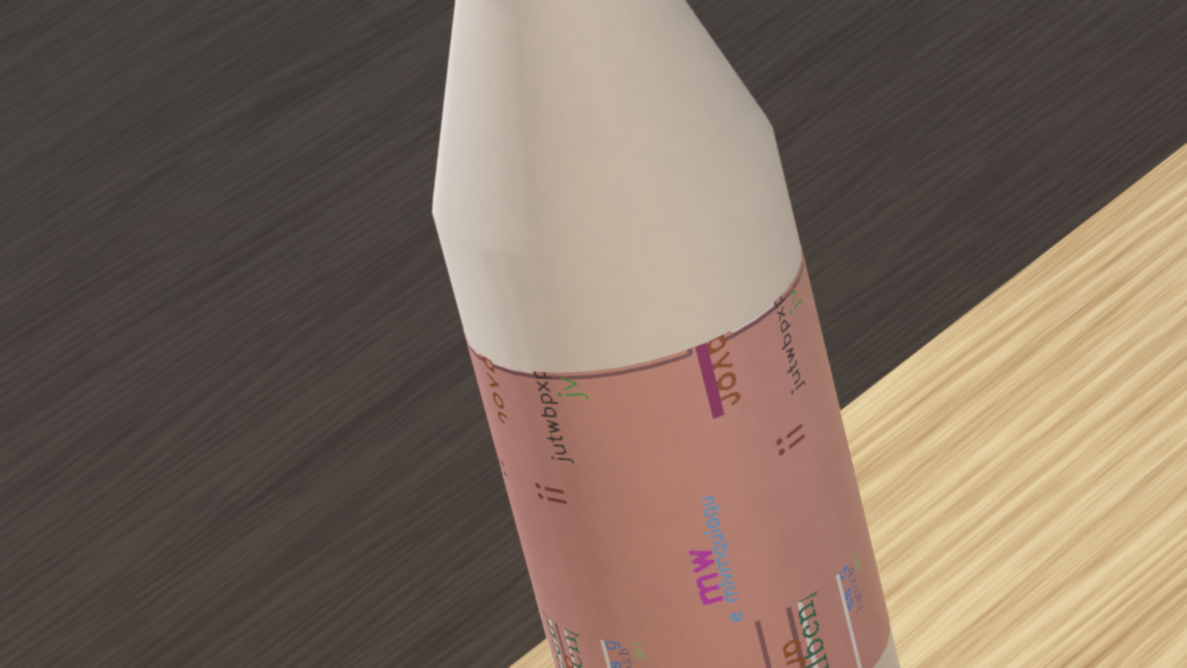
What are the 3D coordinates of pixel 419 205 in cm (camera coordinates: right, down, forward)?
(-11.9, -8.8, 363.0)

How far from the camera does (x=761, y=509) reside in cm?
91.0

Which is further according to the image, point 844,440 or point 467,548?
point 467,548

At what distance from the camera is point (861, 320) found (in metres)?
3.31

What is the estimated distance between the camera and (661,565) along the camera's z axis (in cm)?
91.0

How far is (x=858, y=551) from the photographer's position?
0.93 m

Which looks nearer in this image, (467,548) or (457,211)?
(457,211)

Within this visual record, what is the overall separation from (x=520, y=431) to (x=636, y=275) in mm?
41

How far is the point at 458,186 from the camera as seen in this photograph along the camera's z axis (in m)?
0.90

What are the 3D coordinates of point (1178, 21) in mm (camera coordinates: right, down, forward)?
(398, -212, 3612)

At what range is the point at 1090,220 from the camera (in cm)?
117.1

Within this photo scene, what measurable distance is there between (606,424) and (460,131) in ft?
0.18

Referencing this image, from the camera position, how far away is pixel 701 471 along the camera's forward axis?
903 millimetres

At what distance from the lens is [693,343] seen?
0.89 m

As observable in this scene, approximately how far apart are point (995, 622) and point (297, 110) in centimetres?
283.2

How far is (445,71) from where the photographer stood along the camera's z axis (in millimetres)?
3833

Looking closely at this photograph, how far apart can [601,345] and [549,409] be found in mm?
17

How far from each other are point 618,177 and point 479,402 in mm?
2456

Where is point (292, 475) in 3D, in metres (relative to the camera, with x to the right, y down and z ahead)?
(-0.187, 0.088, 3.305)

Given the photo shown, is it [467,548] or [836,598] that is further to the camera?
[467,548]

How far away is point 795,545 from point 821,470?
1.4cm
